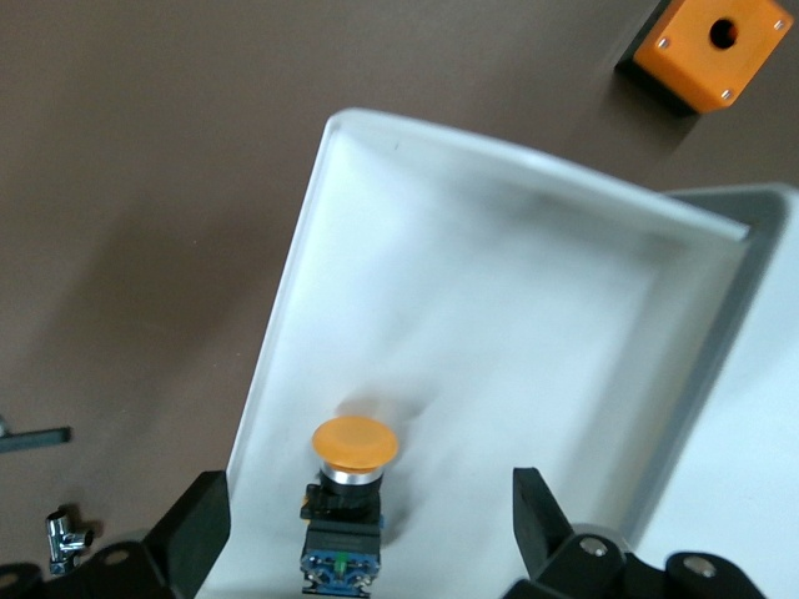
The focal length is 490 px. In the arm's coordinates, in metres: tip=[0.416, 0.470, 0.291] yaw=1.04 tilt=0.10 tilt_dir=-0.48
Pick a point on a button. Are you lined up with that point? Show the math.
Button: at (345, 501)
Going straight down, the gripper lands at: (378, 387)
Error right in the image: about -0.017 m
Error up in the image: about -0.047 m
Image right, in the arm's axes = (cos(yaw), sin(yaw)) = (cos(1.04), sin(1.04)) = (0.506, 0.862)
Image up, in the arm's axes = (-sin(yaw), cos(yaw)) = (-0.862, 0.506)
Move = error right * image right + error up * image up = -0.017 * (0.506, 0.862) + (-0.047) * (-0.862, 0.506) = (0.032, -0.038) m
Target = tip + move = (0.416, 0.470) + (0.032, -0.038) = (0.448, 0.432) m
Length of the move = sqrt(0.032^2 + (-0.038)^2) = 0.050 m
Lined up (within 0.02 m)? 0.050 >= 0.02, so no
